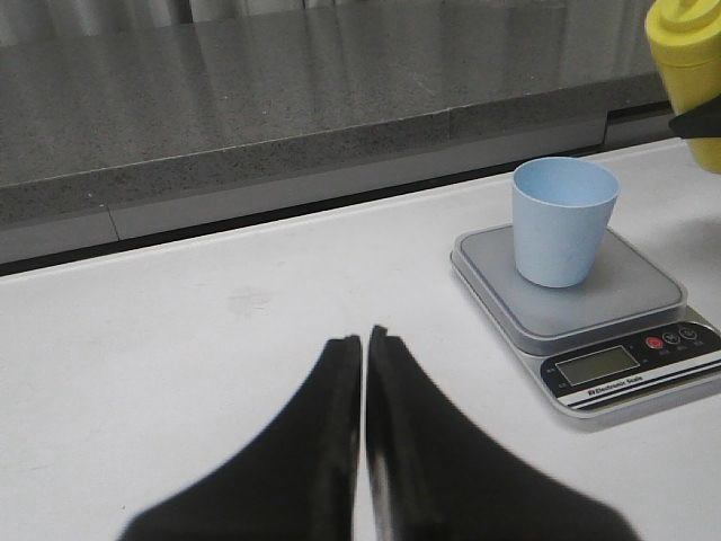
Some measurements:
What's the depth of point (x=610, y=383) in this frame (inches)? 14.9 inches.
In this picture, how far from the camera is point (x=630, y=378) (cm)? 38.2 centimeters.
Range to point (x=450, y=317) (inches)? 18.6 inches.
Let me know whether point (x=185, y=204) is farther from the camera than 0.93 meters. No.
